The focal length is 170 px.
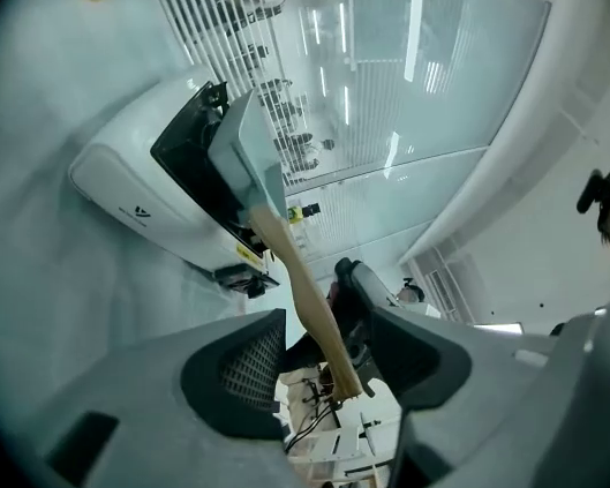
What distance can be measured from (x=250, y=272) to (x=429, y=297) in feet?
11.618

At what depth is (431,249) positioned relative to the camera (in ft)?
9.136

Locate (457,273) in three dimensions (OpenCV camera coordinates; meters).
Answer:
(2.656, 0.614, 2.391)

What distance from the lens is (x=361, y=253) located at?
2040 millimetres

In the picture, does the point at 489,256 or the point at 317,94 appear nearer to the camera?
the point at 317,94

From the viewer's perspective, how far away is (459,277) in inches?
92.35

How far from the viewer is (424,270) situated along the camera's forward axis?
2904 millimetres

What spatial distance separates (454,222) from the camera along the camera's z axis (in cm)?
184.1

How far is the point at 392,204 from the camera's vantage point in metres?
1.181

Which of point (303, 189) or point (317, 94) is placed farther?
point (303, 189)

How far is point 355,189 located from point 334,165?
24.2 centimetres

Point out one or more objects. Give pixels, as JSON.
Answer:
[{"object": "handle", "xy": [308, 302]}]

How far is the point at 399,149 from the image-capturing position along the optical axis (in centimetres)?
73.4

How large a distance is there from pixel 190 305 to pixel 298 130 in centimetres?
66.3

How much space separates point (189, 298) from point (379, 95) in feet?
2.668

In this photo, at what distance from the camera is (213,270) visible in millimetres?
234

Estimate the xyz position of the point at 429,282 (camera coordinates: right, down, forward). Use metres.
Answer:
(2.290, 0.776, 2.745)
